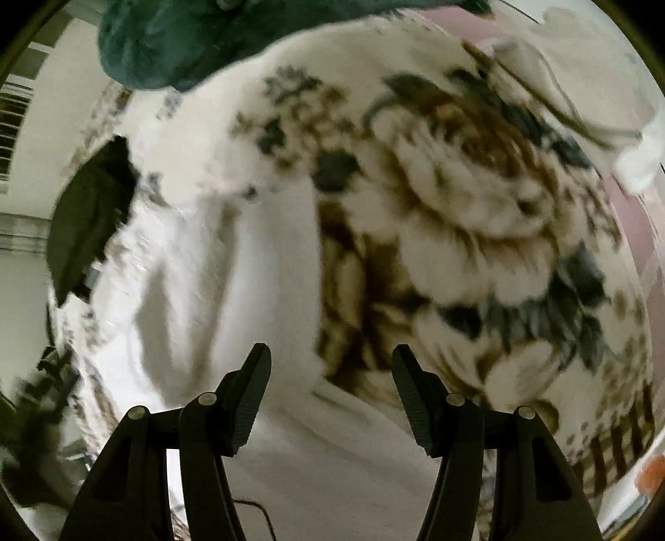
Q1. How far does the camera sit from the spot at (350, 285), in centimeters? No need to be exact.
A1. 18 centimetres or so.

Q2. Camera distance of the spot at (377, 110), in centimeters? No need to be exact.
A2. 18 centimetres or so.

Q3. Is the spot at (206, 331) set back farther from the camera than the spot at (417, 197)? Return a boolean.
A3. True

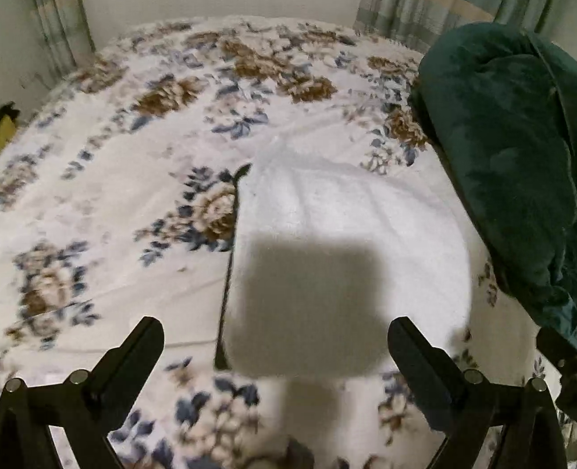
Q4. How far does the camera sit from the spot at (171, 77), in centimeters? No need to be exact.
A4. 58 centimetres or so.

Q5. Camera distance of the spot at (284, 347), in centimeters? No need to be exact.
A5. 20 centimetres or so.

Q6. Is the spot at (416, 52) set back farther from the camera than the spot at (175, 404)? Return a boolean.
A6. True

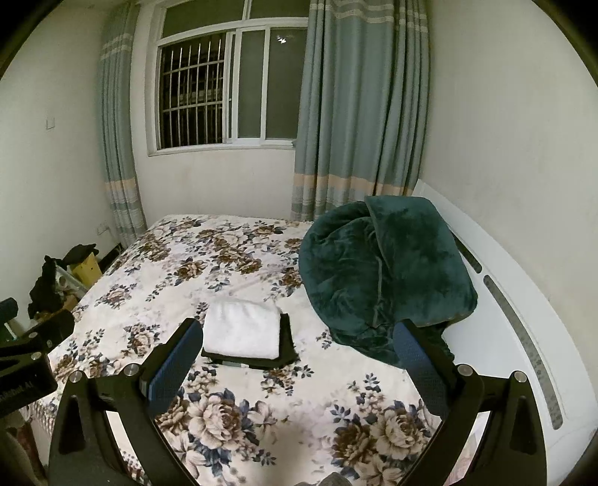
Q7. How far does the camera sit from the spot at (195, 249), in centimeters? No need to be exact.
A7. 132 centimetres or so.

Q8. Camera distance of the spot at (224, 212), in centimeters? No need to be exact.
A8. 189 centimetres or so.

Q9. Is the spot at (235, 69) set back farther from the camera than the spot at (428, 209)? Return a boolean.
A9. True

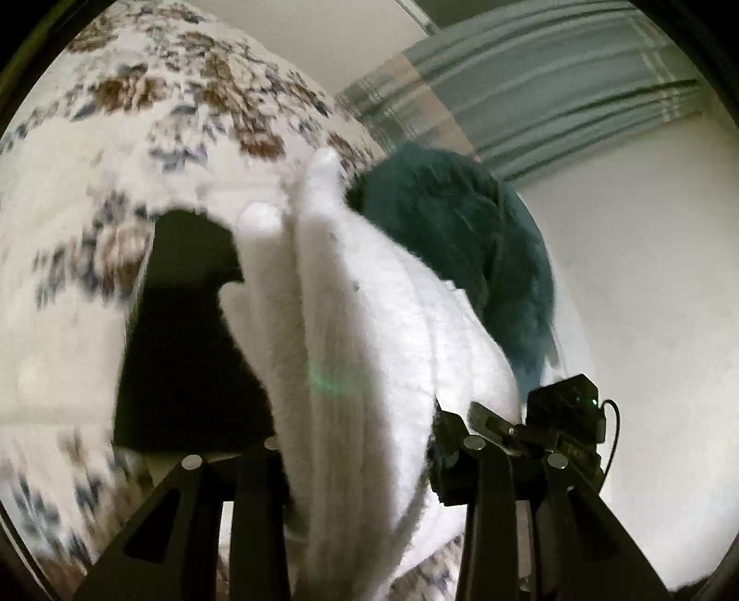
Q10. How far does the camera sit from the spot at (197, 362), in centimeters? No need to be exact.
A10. 22 centimetres or so.

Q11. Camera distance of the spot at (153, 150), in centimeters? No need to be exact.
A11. 30 centimetres or so.

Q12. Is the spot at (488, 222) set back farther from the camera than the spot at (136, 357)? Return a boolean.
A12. True

